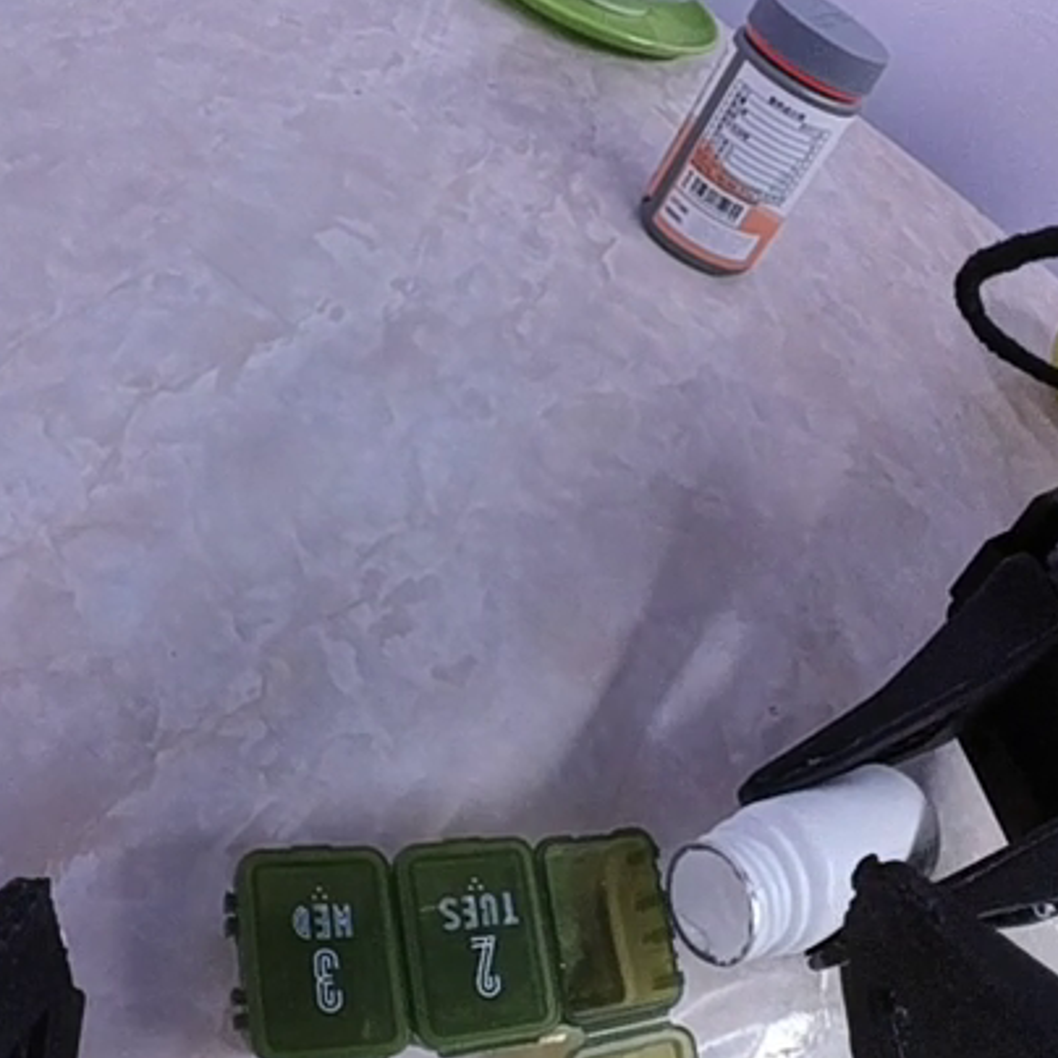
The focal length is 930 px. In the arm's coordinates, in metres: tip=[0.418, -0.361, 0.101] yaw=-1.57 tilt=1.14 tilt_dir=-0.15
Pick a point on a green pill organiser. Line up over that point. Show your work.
Green pill organiser: at (462, 946)
Where the gripper would land: (344, 989)
Error right in the image ≈ 0.021 m
Error up in the image ≈ 0.010 m
Image right, in the arm's axes = (cos(yaw), sin(yaw)) = (cos(-1.57), sin(-1.57)) = (0.001, -1.000)
Image up, in the arm's axes = (-sin(yaw), cos(yaw)) = (1.000, 0.001)
Move = error right × image right + error up × image up = 0.021 × (0.001, -1.000) + 0.010 × (1.000, 0.001) = (0.010, -0.021) m
New position = tip + move = (0.418, -0.361) + (0.010, -0.021) = (0.428, -0.382) m
Length of the move = √(0.010² + (-0.021)²) = 0.023 m
Lined up to begin with (within 0.02 m)? 0.023 ≥ 0.02, so no
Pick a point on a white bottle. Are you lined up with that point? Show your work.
White bottle: at (760, 891)
Where the gripper would land: (344, 989)
Error right in the image ≈ 0.070 m
Error up in the image ≈ 0.014 m
Image right, in the arm's axes = (cos(yaw), sin(yaw)) = (cos(-1.57), sin(-1.57)) = (0.001, -1.000)
Image up, in the arm's axes = (-sin(yaw), cos(yaw)) = (1.000, 0.001)
Move = error right × image right + error up × image up = 0.070 × (0.001, -1.000) + 0.014 × (1.000, 0.001) = (0.014, -0.070) m
New position = tip + move = (0.418, -0.361) + (0.014, -0.070) = (0.432, -0.431) m
Length of the move = √(0.014² + (-0.070)²) = 0.071 m
Lined up (within 0.02 m)? 0.071 ≥ 0.02, so no
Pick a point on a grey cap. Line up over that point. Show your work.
Grey cap: at (813, 35)
Where the gripper would land: (344, 989)
Error right in the image ≈ 0.122 m
Error up in the image ≈ 0.258 m
Image right, in the arm's axes = (cos(yaw), sin(yaw)) = (cos(-1.57), sin(-1.57)) = (0.001, -1.000)
Image up, in the arm's axes = (-sin(yaw), cos(yaw)) = (1.000, 0.001)
Move = error right × image right + error up × image up = 0.122 × (0.001, -1.000) + 0.258 × (1.000, 0.001) = (0.258, -0.122) m
New position = tip + move = (0.418, -0.361) + (0.258, -0.122) = (0.676, -0.483) m
Length of the move = √(0.258² + (-0.122)²) = 0.285 m
Lined up to begin with (within 0.02 m)? 0.285 ≥ 0.02, so no
